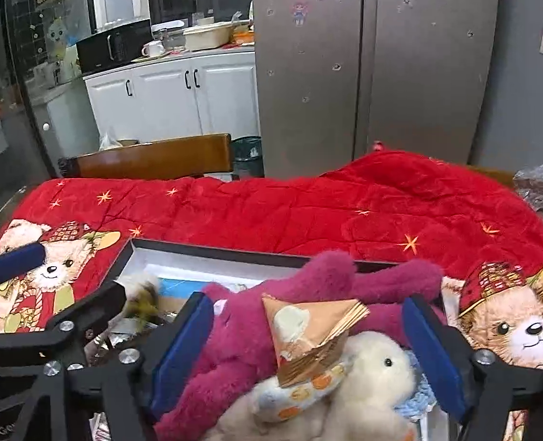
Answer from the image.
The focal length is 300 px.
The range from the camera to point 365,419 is 0.126 meters.
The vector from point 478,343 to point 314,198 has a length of 0.263 meters.
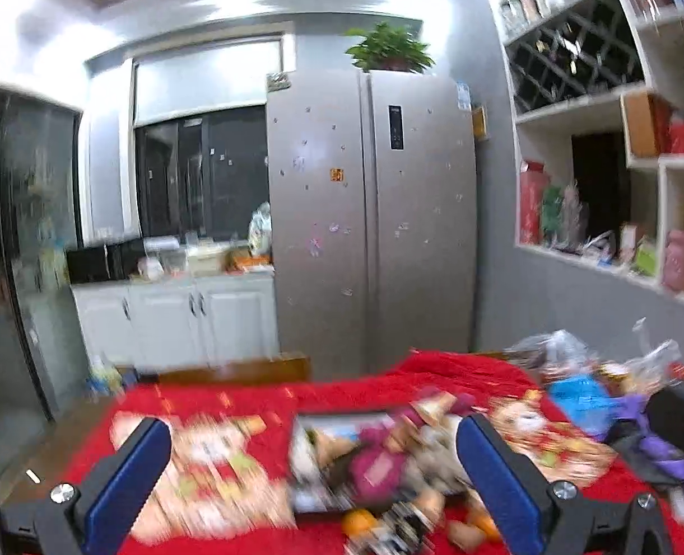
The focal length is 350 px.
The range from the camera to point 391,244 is 1.433 meters.
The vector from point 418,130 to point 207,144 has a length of 1.454 meters.
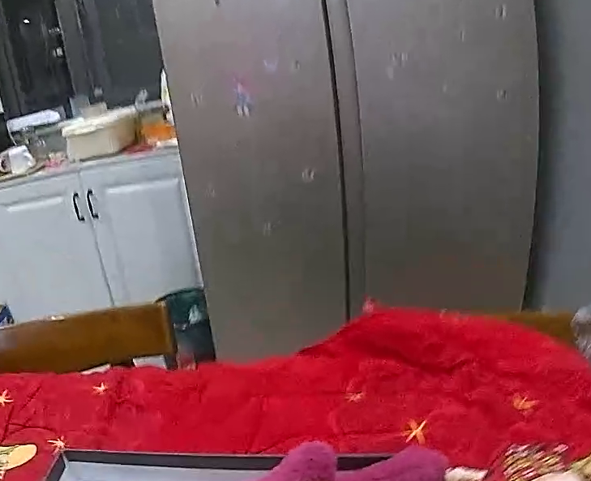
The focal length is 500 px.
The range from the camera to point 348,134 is 1.169 meters.
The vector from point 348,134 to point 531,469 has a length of 0.937 meters.
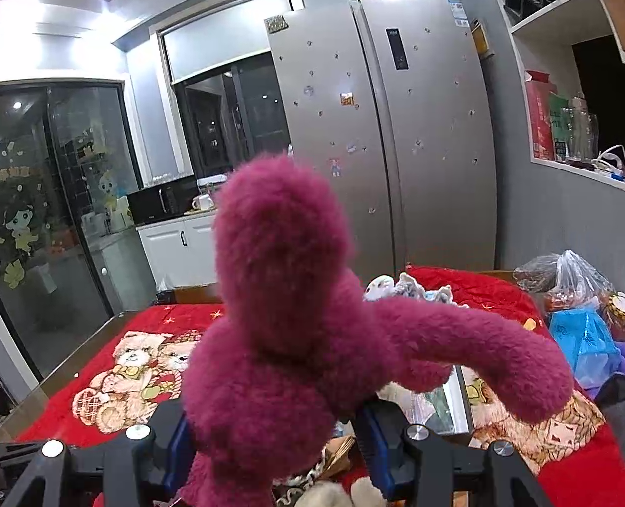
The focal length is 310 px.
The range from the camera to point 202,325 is 0.608 meters.
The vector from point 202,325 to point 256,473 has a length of 0.581 meters.
